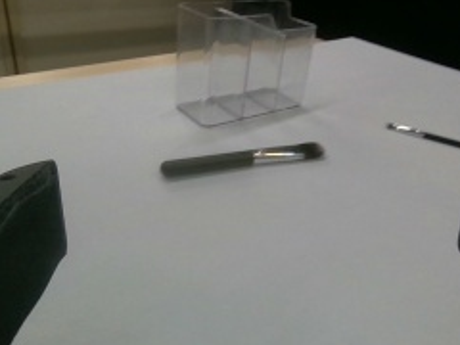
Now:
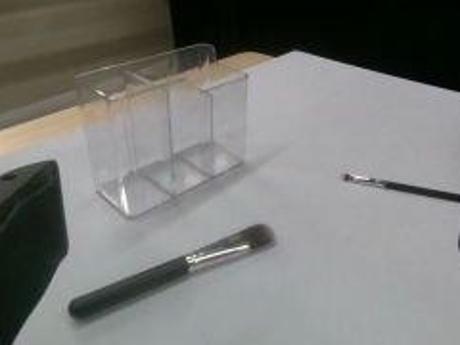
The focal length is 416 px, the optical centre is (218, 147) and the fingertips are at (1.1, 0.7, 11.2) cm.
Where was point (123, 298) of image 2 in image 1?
[201, 170]
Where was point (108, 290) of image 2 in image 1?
[190, 160]
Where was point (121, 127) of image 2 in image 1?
[205, 58]
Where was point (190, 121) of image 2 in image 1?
[262, 63]
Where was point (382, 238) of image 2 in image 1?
[416, 168]
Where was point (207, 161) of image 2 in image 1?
[270, 100]
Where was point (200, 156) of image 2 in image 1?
[264, 96]
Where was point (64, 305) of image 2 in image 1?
[157, 164]
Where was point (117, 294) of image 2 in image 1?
[197, 165]
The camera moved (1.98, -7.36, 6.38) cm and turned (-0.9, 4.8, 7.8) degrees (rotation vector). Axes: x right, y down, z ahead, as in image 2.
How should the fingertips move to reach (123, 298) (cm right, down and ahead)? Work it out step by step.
Same point in image 1: (201, 170)
Lens distortion: small
Without the rotation = (201, 170) rotated by (0.9, -4.8, -7.8) degrees = (169, 168)
Parallax in y = 168 − 298 = -130 px
Pixels from centre = 168 − 147 = 21 px
Depth = (focal length × move down − pixels from centre × move ahead) / parallax = (416 × (-7.36) − 21 × 6.38) / (-130) = (-3061.76 − 133.98) / (-130) = -3195.74 / (-130) = 24.6 cm
Right of the camera = (x − centre x) × depth / focal length = (123 − 218) × 24.6 / 416 = -5.6 cm
Down from the camera = (y − centre y) × depth / focal length = (298 − 147) × 24.6 / 416 = 8.9 cm
Offset = (right, down, depth) − fingertips = (-5.6, 8.9, 24.6) − (1.1, 0.7, 11.2) = (-6.7, 8.2, 13.4) cm
If I closed now, would that point be between the fingertips? no
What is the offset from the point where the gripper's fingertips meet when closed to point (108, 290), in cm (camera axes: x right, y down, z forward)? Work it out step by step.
Same point in image 1: (190, 160)
Lens distortion: small
Without the rotation = (190, 160) rotated by (0.9, -4.8, -7.8) degrees = (156, 160)
Parallax in y = 160 − 290 = -130 px
Pixels from centre = 160 − 147 = 13 px
Depth = (focal length × move down − pixels from centre × move ahead) / parallax = (416 × (-7.36) − 13 × 6.38) / (-130) = (-3061.76 − 82.94) / (-130) = -3144.7 / (-130) = 24.2 cm
Right of the camera = (x − centre x) × depth / focal length = (108 − 218) × 24.2 / 416 = -6.4 cm
Down from the camera = (y − centre y) × depth / focal length = (290 − 147) × 24.2 / 416 = 8.3 cm
Offset = (right, down, depth) − fingertips = (-6.4, 8.3, 24.2) − (1.1, 0.7, 11.2) = (-7.5, 7.6, 13.0) cm
If I closed now, would that point be between the fingertips? no
